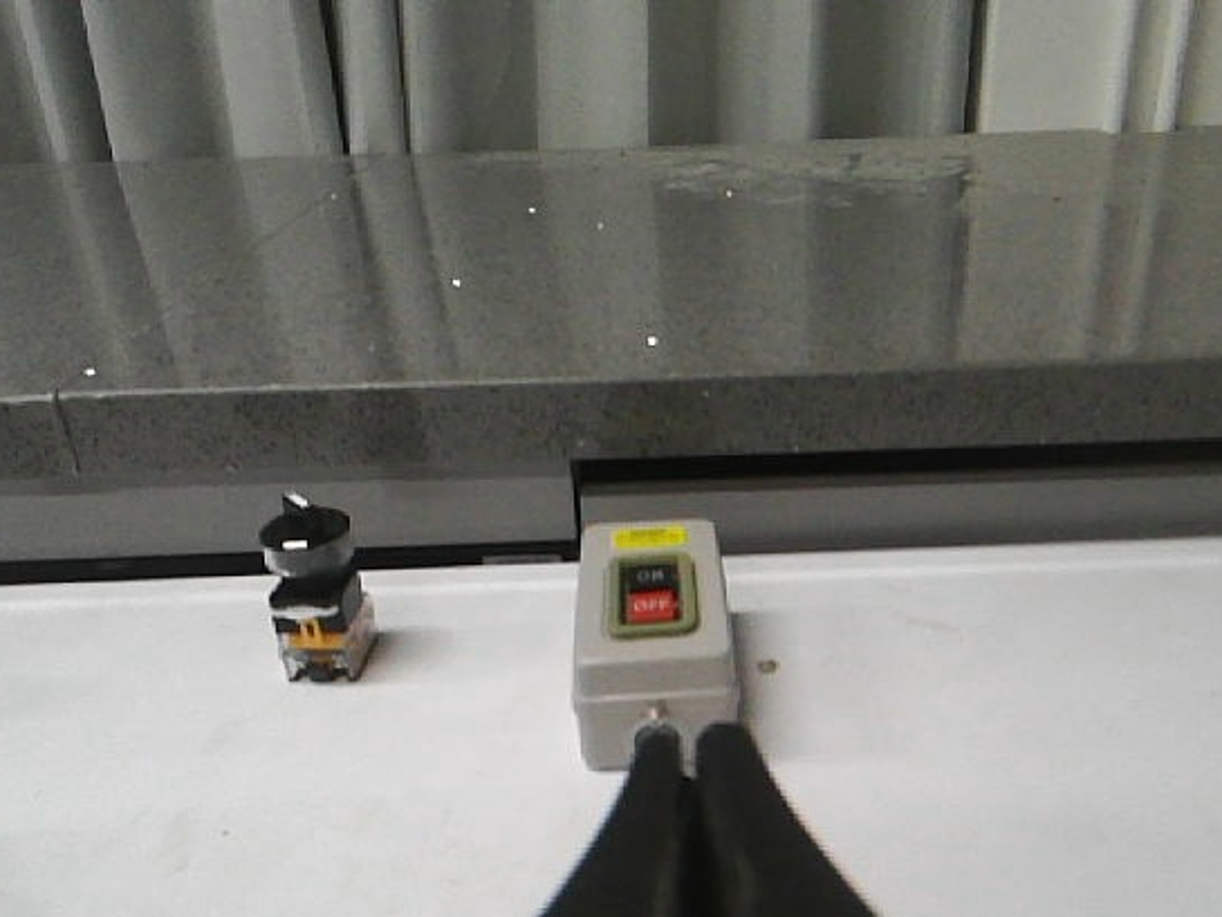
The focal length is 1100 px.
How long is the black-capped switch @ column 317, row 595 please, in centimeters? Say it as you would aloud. Eight centimetres.
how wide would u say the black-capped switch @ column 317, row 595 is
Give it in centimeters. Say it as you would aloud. Four centimetres.
